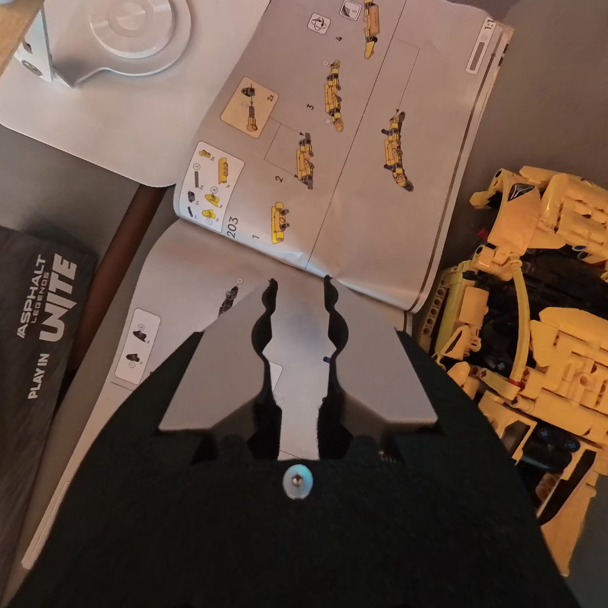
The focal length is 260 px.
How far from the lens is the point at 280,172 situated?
0.603 ft

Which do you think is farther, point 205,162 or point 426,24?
point 426,24

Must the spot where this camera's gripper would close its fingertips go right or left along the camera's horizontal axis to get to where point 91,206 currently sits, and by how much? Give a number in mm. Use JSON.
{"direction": "left", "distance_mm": 163}

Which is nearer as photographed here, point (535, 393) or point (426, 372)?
point (426, 372)

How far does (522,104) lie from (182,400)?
1.060 ft

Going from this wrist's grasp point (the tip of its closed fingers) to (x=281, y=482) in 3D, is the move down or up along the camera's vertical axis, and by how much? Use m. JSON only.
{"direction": "down", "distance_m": 0.049}

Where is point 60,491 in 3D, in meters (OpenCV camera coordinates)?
(-0.170, 0.132, 0.179)

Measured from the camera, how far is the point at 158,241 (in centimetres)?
17.7

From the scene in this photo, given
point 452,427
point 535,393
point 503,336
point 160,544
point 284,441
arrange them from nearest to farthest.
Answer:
point 160,544
point 452,427
point 535,393
point 503,336
point 284,441

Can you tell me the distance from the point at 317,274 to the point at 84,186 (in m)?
0.192

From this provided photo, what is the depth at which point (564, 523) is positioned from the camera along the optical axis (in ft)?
0.489

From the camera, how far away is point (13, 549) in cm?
17.5

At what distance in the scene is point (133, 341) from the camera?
0.593 feet

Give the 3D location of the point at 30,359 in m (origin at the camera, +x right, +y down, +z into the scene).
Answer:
(-0.169, 0.034, 0.158)

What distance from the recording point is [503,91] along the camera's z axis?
0.214 meters

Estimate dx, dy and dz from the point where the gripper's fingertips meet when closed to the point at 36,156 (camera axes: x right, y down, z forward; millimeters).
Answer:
(-205, -99, 43)

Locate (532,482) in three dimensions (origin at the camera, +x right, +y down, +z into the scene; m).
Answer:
(0.129, 0.101, 0.144)

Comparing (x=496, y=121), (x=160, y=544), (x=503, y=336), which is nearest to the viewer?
(x=160, y=544)

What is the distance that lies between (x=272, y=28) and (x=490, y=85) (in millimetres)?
184

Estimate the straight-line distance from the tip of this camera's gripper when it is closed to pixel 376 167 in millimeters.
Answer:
117

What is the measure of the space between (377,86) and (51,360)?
1.036 feet

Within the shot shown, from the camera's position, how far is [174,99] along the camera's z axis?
19.9cm

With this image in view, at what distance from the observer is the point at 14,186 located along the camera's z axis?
0.635 ft

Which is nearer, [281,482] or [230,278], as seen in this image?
[281,482]

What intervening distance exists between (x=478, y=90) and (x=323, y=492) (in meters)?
0.303

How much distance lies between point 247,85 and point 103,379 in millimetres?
242

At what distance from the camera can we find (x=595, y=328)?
0.444 feet
